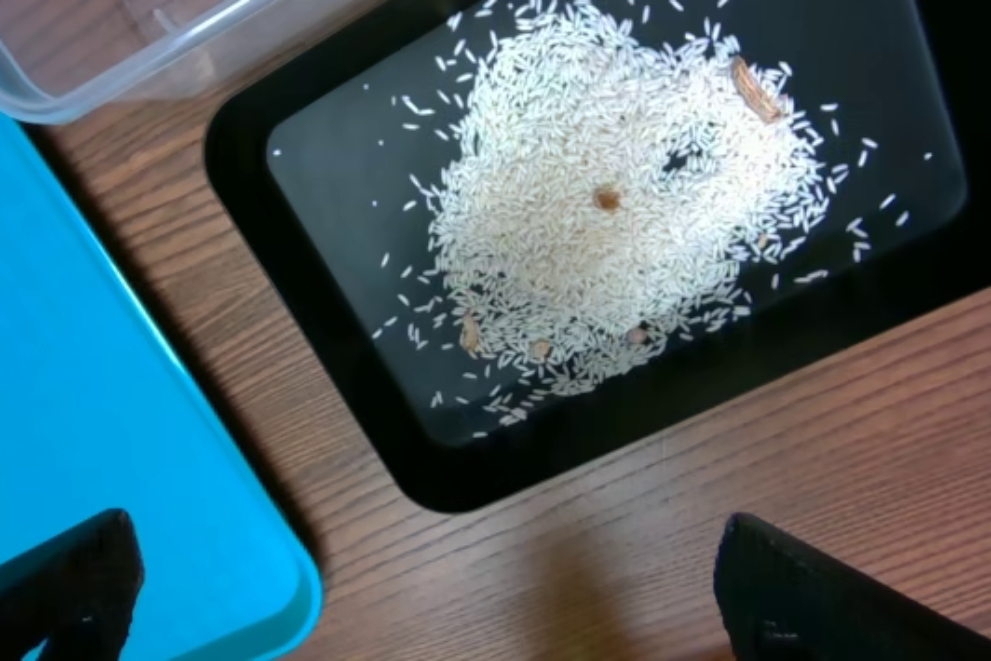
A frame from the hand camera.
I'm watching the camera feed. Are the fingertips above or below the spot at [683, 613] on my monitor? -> The fingertips appear above the spot at [683, 613] in the shot.
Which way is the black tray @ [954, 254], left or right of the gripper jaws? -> From what I can see, right.
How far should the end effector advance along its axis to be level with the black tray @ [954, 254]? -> The black tray @ [954, 254] is 16.9 cm ahead.
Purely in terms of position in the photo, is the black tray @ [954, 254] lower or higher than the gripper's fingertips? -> The black tray @ [954, 254] is higher in the photo.
